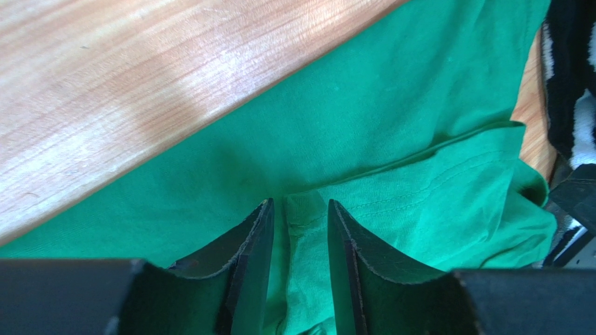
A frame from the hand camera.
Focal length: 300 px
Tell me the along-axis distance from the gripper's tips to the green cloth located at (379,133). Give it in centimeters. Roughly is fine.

4 cm

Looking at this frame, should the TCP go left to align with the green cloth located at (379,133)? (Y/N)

N

